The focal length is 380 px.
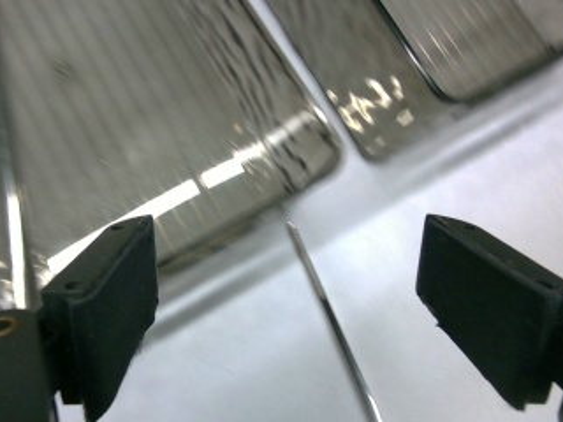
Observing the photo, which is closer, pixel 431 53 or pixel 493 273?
pixel 493 273

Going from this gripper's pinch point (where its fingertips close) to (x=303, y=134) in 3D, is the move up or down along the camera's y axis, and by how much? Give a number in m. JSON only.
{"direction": "up", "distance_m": 0.050}

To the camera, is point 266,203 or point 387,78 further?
point 387,78

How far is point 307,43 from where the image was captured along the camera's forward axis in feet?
0.739

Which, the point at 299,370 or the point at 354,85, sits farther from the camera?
the point at 354,85

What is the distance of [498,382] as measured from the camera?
7.7 centimetres

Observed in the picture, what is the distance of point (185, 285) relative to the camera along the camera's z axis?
191 mm

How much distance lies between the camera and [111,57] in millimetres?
208

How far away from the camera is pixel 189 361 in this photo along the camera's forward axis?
0.605 ft

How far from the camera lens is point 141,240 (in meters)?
0.085

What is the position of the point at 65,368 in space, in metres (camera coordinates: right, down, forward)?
(-0.037, 0.027, 0.063)

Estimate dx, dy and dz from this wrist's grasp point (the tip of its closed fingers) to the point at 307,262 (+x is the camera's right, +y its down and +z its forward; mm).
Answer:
(11, 20, 90)

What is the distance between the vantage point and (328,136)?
0.218 meters

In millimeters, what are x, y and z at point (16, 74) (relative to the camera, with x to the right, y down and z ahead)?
(-144, -74, 198)

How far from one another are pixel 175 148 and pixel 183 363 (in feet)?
0.361

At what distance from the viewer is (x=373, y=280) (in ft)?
0.681

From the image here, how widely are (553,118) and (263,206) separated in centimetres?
19.1

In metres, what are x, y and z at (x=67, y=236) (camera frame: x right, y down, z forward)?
(-0.107, 0.013, 0.185)

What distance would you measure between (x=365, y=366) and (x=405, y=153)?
120 millimetres

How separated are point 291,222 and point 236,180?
0.037 meters

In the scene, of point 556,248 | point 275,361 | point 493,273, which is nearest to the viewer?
point 493,273

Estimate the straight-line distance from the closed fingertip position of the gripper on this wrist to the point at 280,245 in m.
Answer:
0.090

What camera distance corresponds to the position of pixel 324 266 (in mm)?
205

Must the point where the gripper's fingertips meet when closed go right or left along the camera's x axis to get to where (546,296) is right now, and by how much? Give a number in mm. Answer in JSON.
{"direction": "right", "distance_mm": 41}

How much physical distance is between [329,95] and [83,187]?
0.145 metres

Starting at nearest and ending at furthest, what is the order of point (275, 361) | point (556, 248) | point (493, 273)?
point (493, 273), point (275, 361), point (556, 248)
